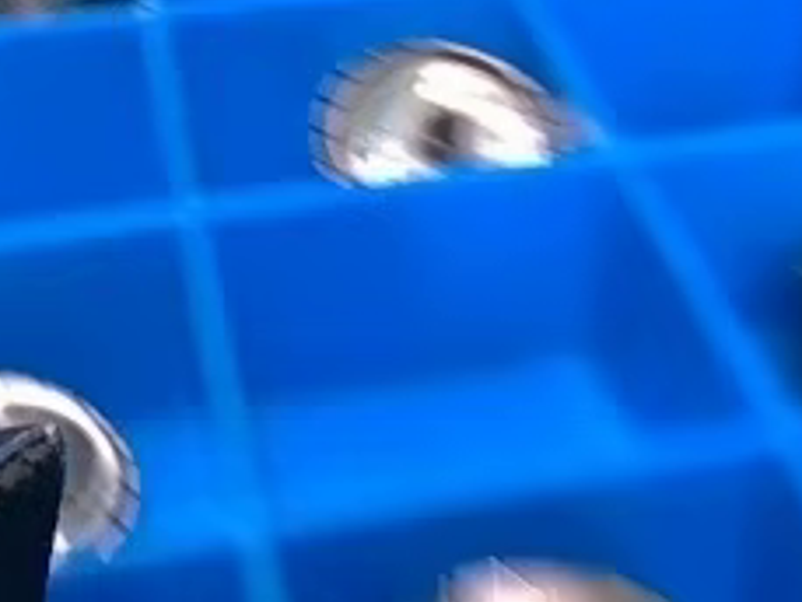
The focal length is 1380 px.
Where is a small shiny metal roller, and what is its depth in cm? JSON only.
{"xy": [429, 106], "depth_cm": 19.1}
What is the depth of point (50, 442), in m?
0.104
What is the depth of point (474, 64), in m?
0.195
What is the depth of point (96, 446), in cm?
15.9
